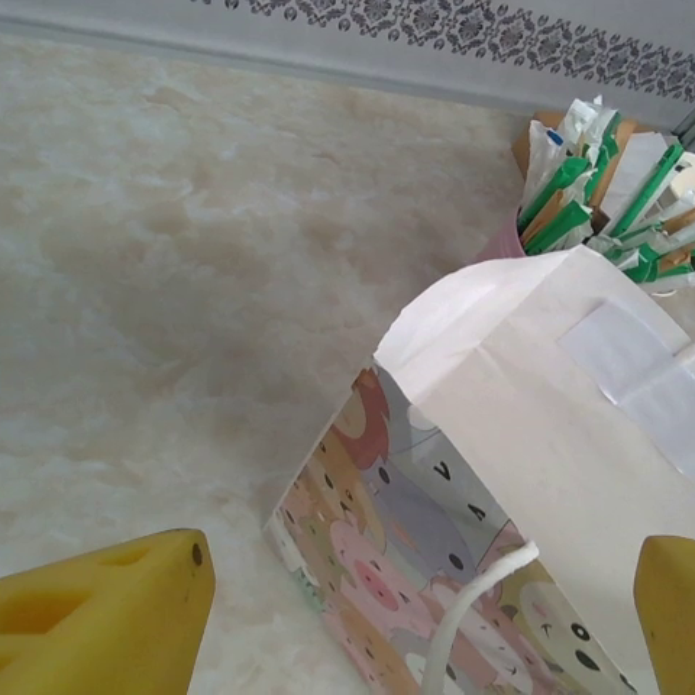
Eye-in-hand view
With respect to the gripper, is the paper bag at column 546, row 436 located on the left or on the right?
Right
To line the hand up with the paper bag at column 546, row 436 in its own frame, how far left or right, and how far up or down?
Right: 2.5 inches; down: 3.9 inches
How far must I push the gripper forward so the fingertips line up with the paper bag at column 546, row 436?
7.1 inches
